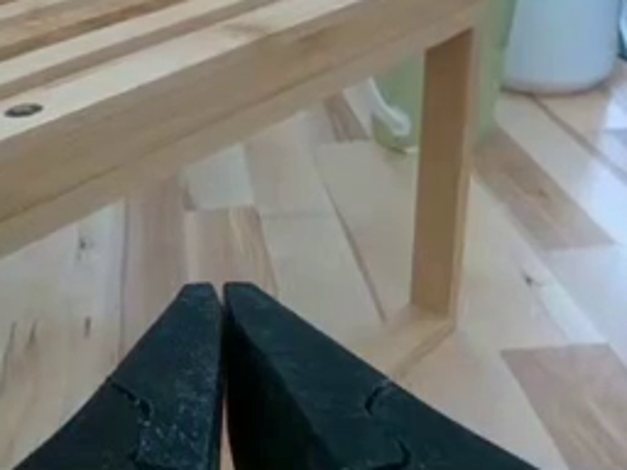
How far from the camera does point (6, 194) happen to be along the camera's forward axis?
15.9 centimetres

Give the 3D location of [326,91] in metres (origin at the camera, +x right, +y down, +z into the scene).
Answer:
(0.003, -0.043, 0.242)

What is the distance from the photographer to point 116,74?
18.6 centimetres

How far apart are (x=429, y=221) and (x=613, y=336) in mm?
97

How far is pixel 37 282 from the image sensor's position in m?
0.405

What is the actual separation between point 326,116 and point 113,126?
43.3cm

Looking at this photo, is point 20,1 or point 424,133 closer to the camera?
point 20,1

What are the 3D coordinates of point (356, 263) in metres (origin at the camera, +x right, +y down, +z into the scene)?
(0.020, 0.014, 0.431)

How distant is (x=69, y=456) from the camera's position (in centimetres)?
6.0

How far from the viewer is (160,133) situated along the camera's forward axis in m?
0.190

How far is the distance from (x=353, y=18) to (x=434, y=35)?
51 mm

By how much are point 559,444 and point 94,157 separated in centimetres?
22.2

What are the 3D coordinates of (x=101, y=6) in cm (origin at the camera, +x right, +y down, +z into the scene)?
(-6.7, -7.3, 24.3)

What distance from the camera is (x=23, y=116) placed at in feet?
0.540

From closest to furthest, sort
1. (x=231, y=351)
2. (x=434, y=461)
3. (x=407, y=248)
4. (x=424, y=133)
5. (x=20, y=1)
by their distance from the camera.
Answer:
(x=434, y=461)
(x=231, y=351)
(x=20, y=1)
(x=424, y=133)
(x=407, y=248)

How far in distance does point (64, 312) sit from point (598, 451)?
9.32 inches

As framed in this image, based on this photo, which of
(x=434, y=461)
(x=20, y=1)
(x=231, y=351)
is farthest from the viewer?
(x=20, y=1)

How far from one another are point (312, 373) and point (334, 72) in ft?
0.572

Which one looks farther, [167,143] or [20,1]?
[20,1]

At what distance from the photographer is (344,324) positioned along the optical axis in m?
0.388

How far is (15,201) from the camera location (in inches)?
6.33

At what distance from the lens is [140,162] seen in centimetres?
18.8

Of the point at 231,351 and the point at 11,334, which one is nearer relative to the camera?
the point at 231,351
